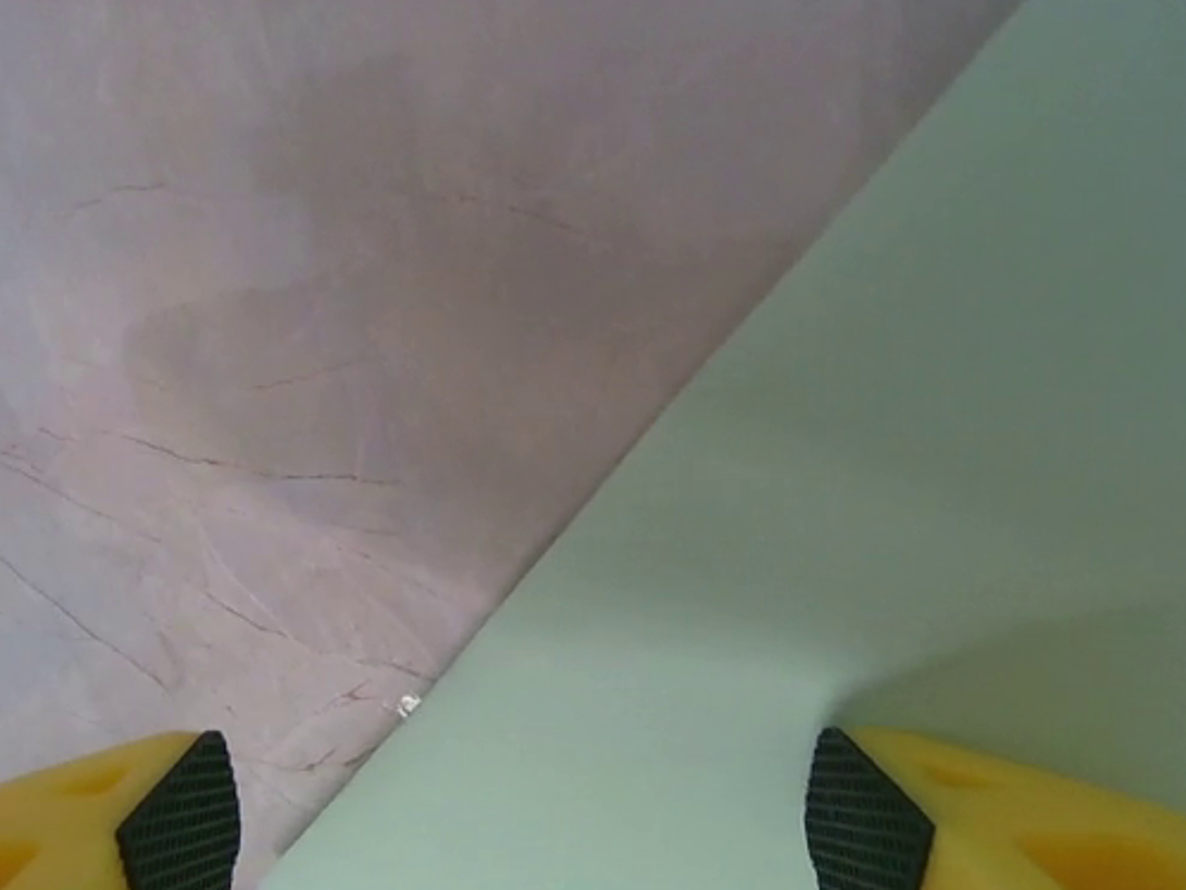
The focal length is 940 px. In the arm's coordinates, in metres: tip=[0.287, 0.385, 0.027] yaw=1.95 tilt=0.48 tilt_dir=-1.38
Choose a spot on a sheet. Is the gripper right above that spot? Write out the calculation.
Sheet: at (899, 446)
Spot straight below the gripper: (578, 695)
Offset right in the image ≈ 0.029 m
Offset up in the image ≈ 0.036 m
Image right, in the arm's axes = (cos(yaw), sin(yaw)) = (cos(1.95), sin(1.95)) = (-0.370, 0.929)
Image up, in the arm's axes = (-sin(yaw), cos(yaw)) = (-0.929, -0.370)
Move = offset right * image right + offset up * image up = 0.029 * (-0.370, 0.929) + 0.036 * (-0.929, -0.370) = (-0.044, 0.014) m
New position = tip + move = (0.287, 0.385) + (-0.044, 0.014) = (0.243, 0.399) m
Distance to move = sqrt((-0.044)^2 + 0.014^2) = 0.046 m
Lined up (within 0.02 m)? 0.046 >= 0.02, so no
